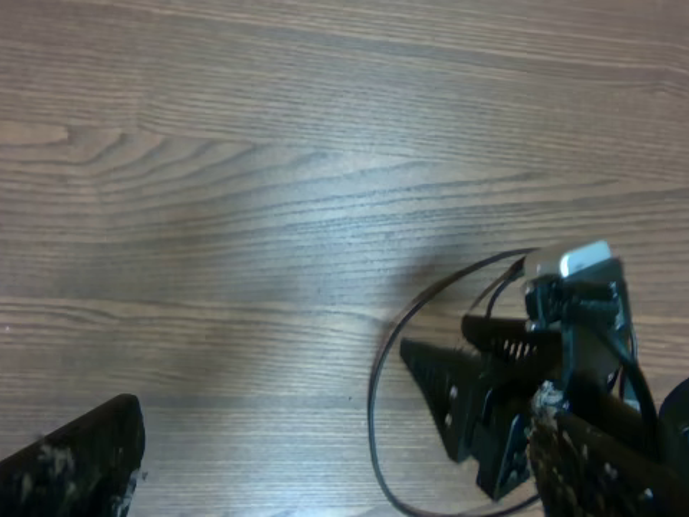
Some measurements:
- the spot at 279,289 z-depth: 14 in
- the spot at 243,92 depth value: 14 in
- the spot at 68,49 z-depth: 13 in
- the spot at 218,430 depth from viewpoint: 14 in
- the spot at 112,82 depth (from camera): 13 in
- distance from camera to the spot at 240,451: 14 in
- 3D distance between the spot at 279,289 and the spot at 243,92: 6 in
